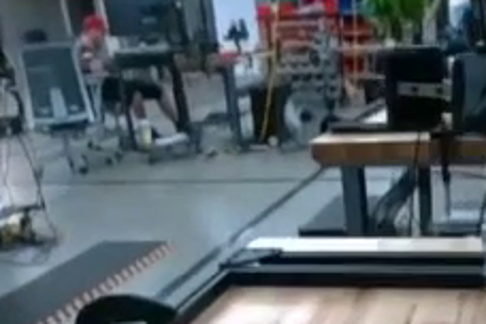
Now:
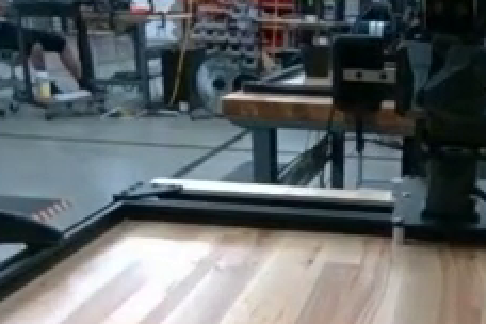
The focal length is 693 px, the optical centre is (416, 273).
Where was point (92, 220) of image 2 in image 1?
[202, 292]
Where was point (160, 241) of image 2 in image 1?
[265, 308]
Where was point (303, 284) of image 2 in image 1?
out of view
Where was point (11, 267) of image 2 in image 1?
out of view
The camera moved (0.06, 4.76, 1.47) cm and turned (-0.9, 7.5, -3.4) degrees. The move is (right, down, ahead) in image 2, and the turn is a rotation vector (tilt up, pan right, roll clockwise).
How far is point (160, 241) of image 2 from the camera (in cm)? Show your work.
In image 1: (265, 308)
Lens distortion: small
With the camera's turn undone = (265, 308) rotated by (0.9, -7.5, 3.4) degrees = (165, 286)
Parallax in y = 286 - 241 = 45 px
Pixels from centre = 286 - 273 = 13 px
Depth = (focal length · move down - pixels from centre · move ahead) / parallax = (693 · 4.76 - 13 · 1.47) / 45 = (3298.68 - 19.11) / 45 = 3279.57 / 45 = 72.9 cm
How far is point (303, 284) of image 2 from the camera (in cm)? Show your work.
In image 1: out of view, so can't triangulate
Depth by eye ≈ 64.3 cm
